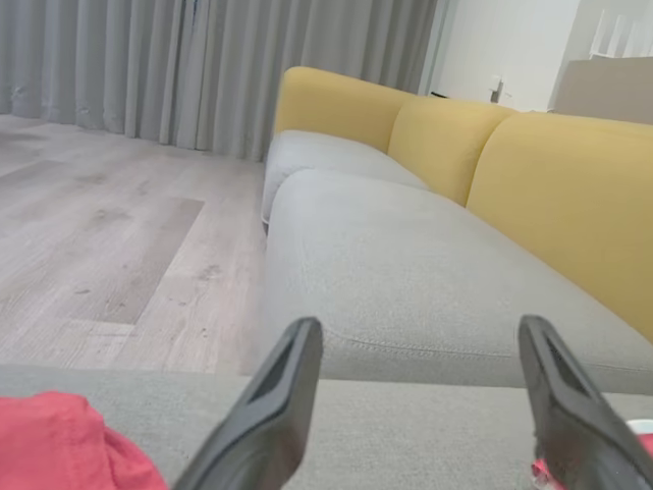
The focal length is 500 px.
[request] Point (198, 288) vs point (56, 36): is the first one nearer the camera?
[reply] Yes
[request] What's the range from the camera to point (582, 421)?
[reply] Roughly 0.07m
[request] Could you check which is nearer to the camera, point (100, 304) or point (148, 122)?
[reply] Point (100, 304)
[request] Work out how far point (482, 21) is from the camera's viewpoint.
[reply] Roughly 2.52m
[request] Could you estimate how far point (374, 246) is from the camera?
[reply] Roughly 0.81m
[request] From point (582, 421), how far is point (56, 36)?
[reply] Roughly 3.76m
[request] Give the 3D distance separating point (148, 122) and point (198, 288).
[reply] Roughly 2.35m
